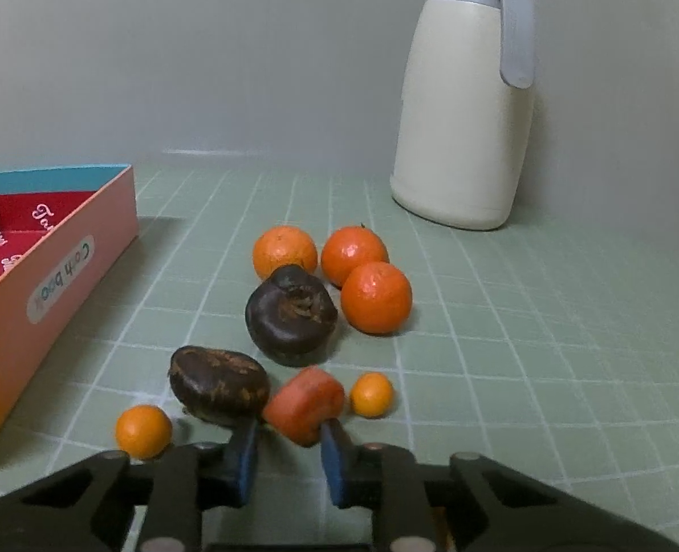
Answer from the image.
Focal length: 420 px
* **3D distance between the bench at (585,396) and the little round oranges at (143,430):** 9.0 in
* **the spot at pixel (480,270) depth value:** 12.6 in
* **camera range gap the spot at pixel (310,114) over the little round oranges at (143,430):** 13.0 in
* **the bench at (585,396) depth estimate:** 8.2 in
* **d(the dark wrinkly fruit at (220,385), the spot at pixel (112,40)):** 19.0 in
